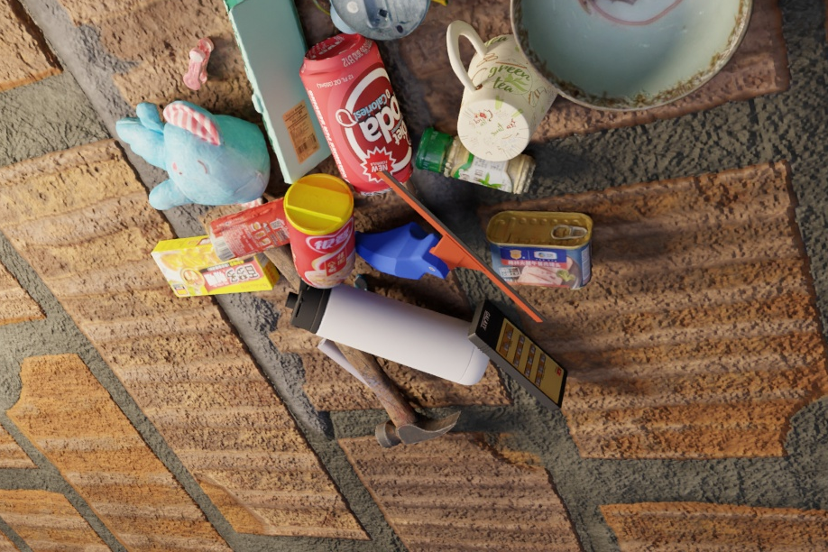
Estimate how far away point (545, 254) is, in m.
0.786
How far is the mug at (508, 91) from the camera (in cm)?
69.5
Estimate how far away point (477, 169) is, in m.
0.763
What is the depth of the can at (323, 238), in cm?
83.8
